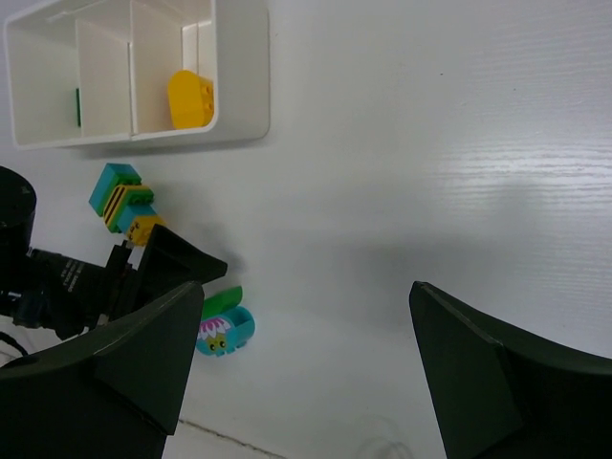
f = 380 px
The offset in depth of the point at (38,106) relative to the point at (588,115) is 18.1 centimeters.
The camera's distance to the point at (179,376) comes out to 12.0 centimeters.
Judging by eye, the point at (16,287) is 27.7 centimeters from the camera.
